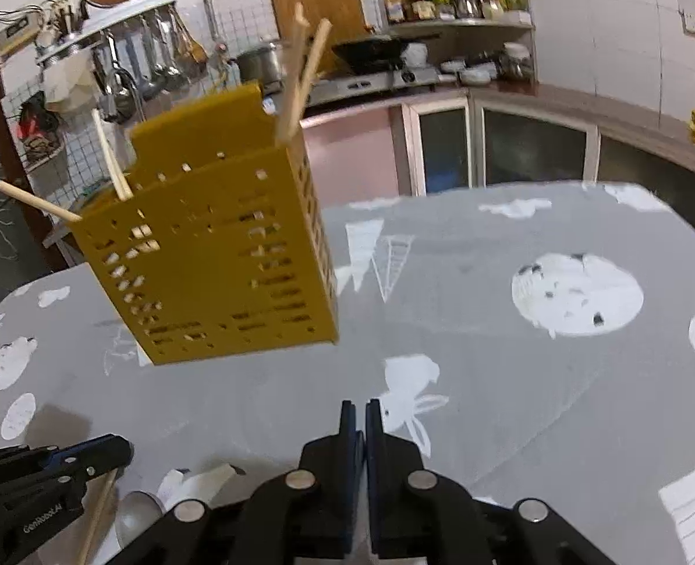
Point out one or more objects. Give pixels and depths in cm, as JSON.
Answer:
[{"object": "chopstick", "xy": [92, 528], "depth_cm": 13.8}, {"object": "metal spoon", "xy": [138, 516], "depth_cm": 13.7}, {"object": "table", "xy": [560, 399], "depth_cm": 16.5}]

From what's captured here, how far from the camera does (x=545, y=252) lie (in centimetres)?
27.2

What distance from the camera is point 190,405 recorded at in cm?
21.1

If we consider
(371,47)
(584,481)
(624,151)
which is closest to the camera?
(584,481)

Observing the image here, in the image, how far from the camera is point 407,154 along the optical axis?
49.29 inches

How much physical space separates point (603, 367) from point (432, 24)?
1.74 meters

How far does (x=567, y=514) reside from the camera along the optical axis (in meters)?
0.12

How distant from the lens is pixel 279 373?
0.729 ft

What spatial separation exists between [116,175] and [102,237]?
0.08m

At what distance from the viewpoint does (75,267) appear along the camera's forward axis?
1.477 feet

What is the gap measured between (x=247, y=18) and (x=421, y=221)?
4.864 feet

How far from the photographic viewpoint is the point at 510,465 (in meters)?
0.14

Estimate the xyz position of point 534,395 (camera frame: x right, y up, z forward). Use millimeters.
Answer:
(104, -61, 172)

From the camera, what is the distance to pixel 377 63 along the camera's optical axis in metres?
1.21

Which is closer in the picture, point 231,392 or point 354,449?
point 354,449

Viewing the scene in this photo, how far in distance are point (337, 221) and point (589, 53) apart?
1.65m

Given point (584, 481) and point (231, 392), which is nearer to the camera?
point (584, 481)

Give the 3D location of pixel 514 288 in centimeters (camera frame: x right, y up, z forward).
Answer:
(12.3, -0.2, 24.4)
